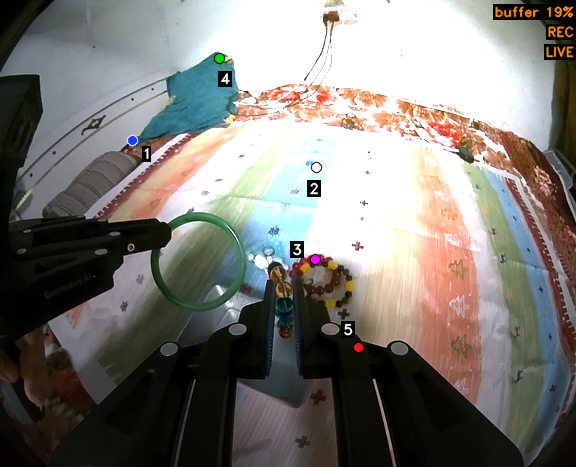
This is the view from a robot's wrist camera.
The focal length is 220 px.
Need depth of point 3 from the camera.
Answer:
~334mm
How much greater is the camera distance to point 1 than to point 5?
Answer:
~659mm
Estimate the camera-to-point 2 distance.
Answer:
~502mm
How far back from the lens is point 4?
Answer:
~811mm
